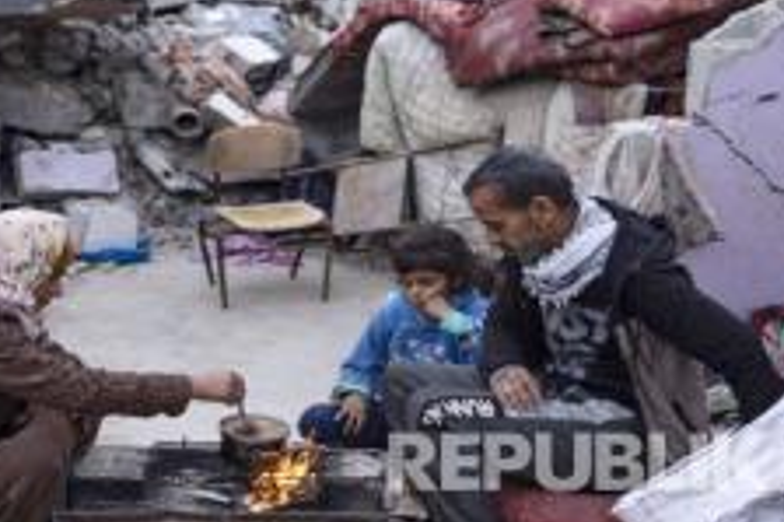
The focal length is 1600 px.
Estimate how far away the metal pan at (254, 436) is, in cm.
495.3
